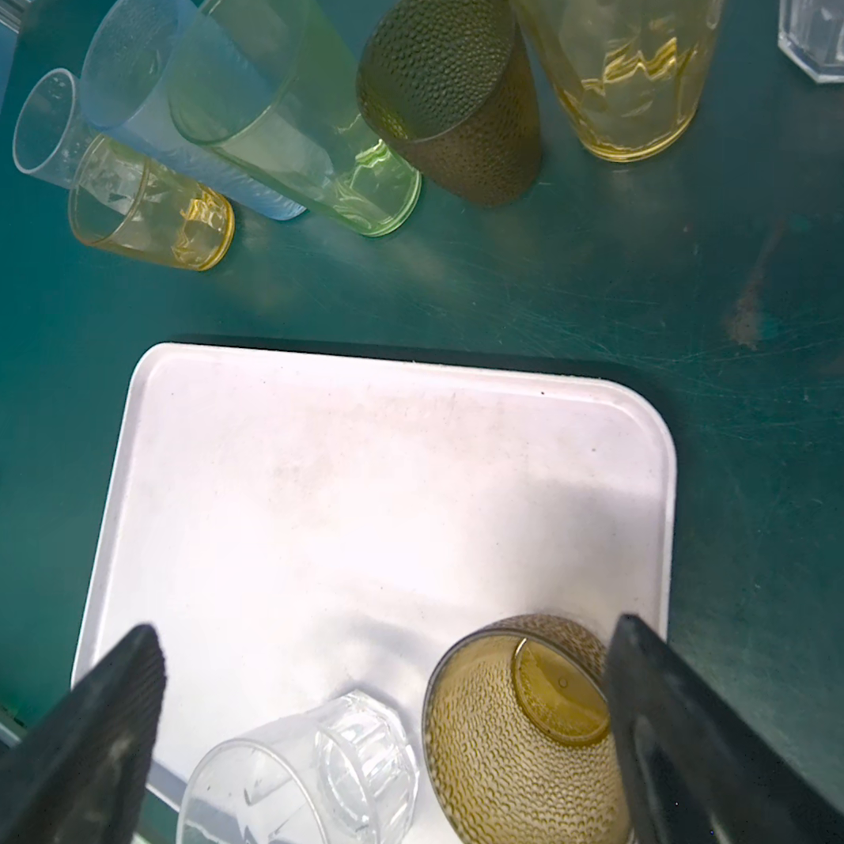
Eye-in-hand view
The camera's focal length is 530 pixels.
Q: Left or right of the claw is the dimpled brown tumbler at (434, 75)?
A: right
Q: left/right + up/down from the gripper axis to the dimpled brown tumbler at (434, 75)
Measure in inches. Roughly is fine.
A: 1 to the right, 3 up
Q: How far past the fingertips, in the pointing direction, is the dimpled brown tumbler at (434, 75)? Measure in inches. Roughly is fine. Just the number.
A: 9
